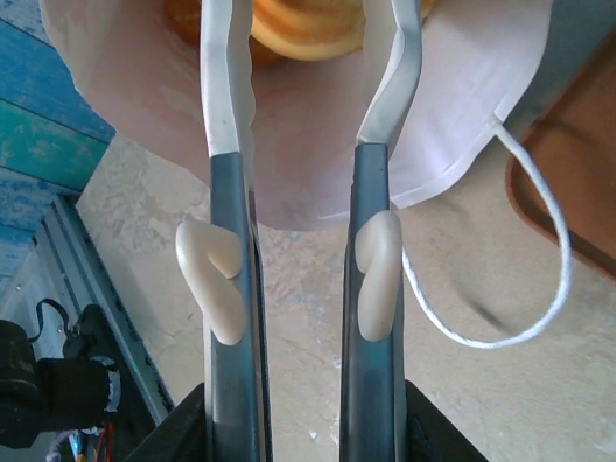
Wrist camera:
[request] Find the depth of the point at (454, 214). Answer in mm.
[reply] roughly 268 mm
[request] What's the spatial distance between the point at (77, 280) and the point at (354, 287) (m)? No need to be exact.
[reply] roughly 0.53 m
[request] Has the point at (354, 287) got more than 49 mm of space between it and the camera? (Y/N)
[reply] Y
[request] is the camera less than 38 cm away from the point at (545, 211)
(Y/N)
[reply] Y
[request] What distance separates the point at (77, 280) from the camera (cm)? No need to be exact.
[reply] roughly 52 cm
